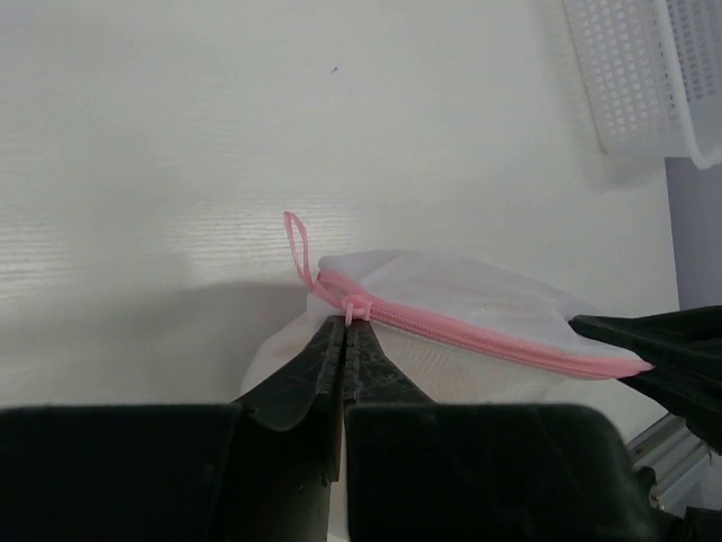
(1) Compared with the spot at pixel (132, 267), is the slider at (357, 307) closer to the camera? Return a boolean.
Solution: True
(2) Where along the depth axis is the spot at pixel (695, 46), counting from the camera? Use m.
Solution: Approximately 0.590 metres.
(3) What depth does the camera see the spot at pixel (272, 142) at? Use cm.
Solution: Maybe 28.7 centimetres.
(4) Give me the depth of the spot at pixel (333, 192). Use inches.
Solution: 12.3 inches.
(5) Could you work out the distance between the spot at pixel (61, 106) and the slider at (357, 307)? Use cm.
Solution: About 19.5 centimetres, straight-line.
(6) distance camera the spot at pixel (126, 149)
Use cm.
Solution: Somewhere near 23.7 centimetres.
